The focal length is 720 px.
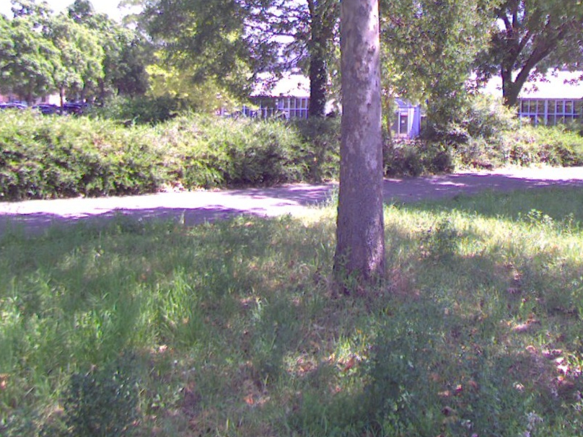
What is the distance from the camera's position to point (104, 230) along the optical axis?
7.91 meters

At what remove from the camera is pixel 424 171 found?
17.3 m

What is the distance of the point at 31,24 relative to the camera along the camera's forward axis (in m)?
63.9

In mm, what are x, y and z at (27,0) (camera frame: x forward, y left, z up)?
(63139, 23645, 18768)

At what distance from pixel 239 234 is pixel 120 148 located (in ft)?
18.0

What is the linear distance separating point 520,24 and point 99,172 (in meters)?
26.0

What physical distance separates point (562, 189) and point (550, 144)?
8.81 m

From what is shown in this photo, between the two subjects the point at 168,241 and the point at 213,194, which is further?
the point at 213,194

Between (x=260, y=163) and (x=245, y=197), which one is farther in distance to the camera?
(x=260, y=163)

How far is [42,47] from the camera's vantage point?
5578 centimetres

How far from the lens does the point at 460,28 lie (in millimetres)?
17683

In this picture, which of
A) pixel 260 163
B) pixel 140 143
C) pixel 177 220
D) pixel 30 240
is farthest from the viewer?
pixel 260 163

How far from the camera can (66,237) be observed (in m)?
7.75

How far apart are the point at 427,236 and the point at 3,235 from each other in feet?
13.9

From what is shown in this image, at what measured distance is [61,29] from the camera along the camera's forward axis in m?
63.4

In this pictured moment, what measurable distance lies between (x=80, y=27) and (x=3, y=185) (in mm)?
64170

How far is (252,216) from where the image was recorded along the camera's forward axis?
9245 mm

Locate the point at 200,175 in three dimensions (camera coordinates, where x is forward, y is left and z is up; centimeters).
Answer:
(1330, 165, 77)

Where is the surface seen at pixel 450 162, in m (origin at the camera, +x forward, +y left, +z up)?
(17.78, -4.00, 1.35)

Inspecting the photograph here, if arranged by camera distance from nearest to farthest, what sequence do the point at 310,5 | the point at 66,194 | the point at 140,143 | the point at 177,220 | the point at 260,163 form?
1. the point at 177,220
2. the point at 66,194
3. the point at 140,143
4. the point at 260,163
5. the point at 310,5

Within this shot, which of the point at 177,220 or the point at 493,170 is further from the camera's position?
the point at 493,170

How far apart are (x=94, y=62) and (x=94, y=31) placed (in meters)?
8.02

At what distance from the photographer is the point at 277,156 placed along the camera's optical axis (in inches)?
567
